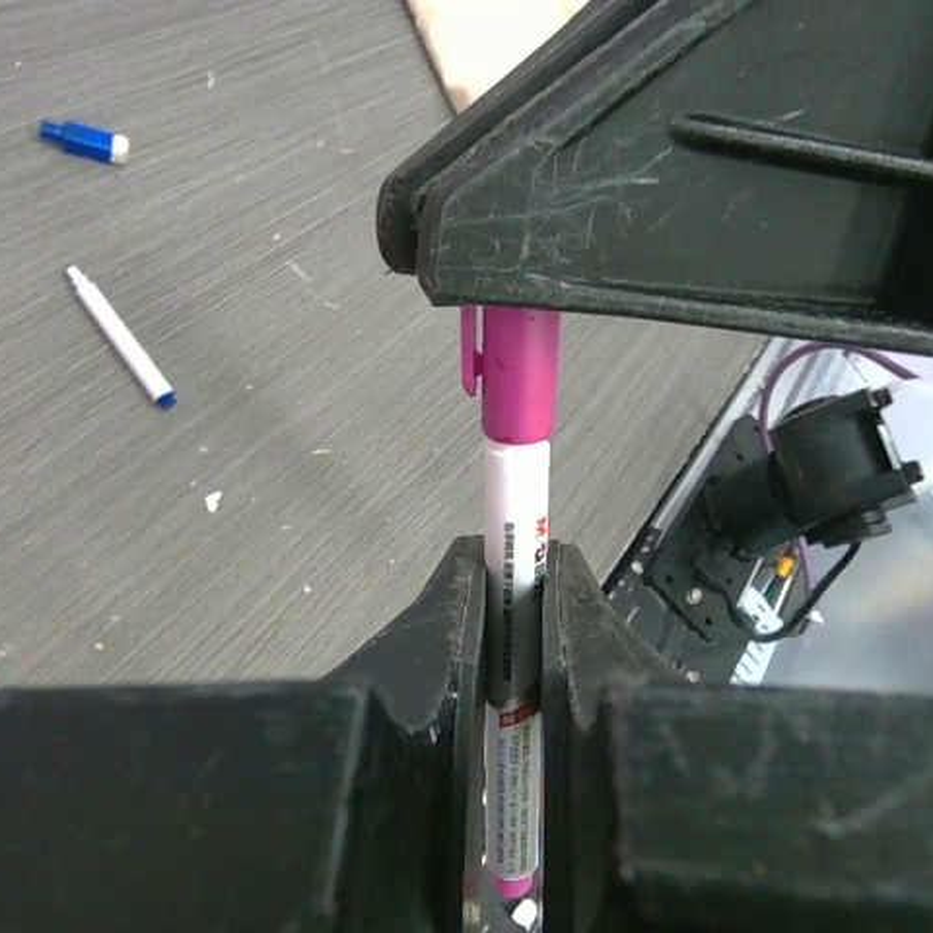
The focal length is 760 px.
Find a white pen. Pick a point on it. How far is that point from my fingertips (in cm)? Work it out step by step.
Where the fingertips would meet: at (508, 556), depth ≈ 14.9 cm
White pen: at (94, 300), depth ≈ 36.9 cm
Forward = object depth - fingertip depth = 36.9 - 14.9 = 22.0 cm
Right of the fingertips ≈ -20.6 cm
Down from the fingertips ≈ -10.0 cm
Total distance = √(forward² + right² + down²) = √(22.0² + (-20.6)² + (-10.0)²) = 31.8 cm
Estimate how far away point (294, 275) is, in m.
0.44
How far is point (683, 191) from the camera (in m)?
0.10
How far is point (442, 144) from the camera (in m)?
0.10
